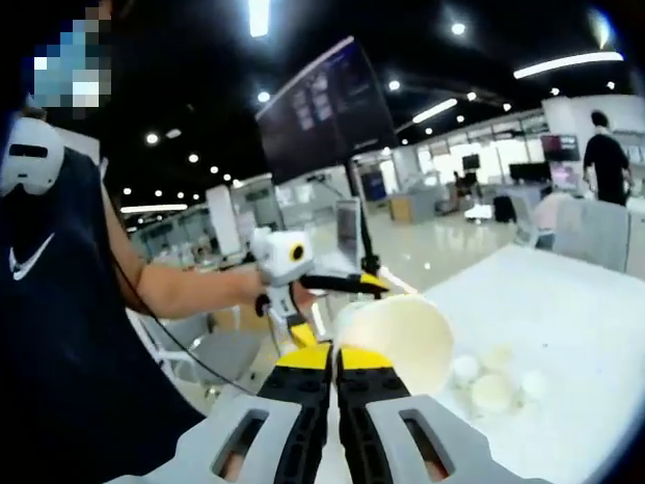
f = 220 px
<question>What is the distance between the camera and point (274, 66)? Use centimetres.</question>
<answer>188.6 centimetres</answer>
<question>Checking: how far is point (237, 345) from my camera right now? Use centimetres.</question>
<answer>111.1 centimetres</answer>
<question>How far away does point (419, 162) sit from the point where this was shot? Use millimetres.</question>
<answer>5264 millimetres</answer>
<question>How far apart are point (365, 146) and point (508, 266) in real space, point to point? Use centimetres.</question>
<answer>78.5 centimetres</answer>
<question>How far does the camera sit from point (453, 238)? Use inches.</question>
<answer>144.0 inches</answer>
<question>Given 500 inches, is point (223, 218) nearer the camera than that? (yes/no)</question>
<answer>yes</answer>
